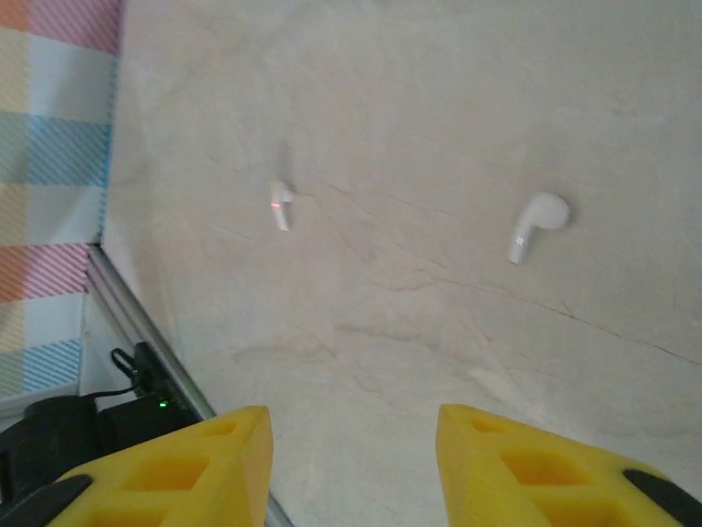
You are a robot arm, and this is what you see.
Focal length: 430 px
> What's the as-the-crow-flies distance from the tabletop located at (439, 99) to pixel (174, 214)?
Looks like 29.9 centimetres.
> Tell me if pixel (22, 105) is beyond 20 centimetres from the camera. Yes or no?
Yes
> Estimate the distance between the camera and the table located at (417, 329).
It's 23.1 centimetres away.
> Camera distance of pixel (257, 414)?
Maybe 8.5 centimetres.
